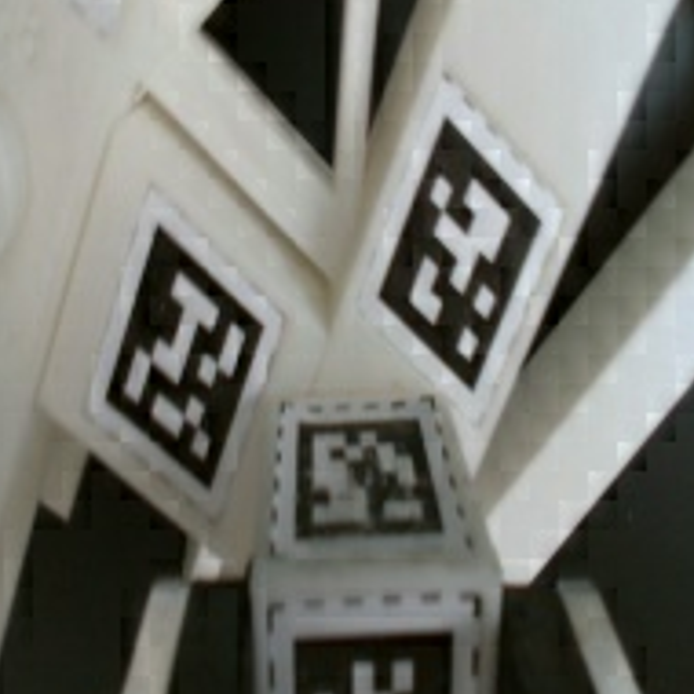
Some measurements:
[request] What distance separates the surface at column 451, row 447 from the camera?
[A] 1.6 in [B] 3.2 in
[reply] [B]
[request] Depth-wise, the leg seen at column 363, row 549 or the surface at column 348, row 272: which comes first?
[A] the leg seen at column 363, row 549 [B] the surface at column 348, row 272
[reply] [A]
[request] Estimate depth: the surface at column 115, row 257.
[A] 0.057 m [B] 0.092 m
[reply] [B]
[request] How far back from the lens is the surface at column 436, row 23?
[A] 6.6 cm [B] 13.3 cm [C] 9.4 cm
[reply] [C]
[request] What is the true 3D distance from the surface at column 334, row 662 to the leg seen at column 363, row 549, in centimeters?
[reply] 0.8 cm
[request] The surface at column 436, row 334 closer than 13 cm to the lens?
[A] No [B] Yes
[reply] [B]
